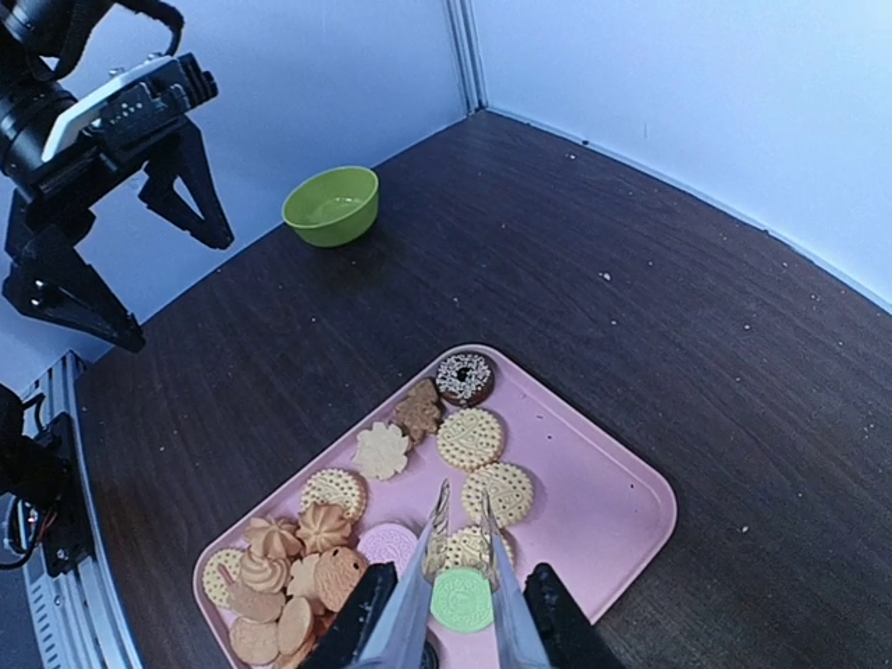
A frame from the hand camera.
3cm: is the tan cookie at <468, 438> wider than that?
yes
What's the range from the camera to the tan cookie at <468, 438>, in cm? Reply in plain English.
Along the camera's viewing axis, the tan cookie at <468, 438> is 33.0cm out.
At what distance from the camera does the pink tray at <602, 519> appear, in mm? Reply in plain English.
The z-distance from the camera to the pink tray at <602, 519> is 286mm.
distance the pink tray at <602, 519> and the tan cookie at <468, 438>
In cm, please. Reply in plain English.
Straight-line distance, the pink tray at <602, 519> to the tan cookie at <468, 438>: 11.0cm.
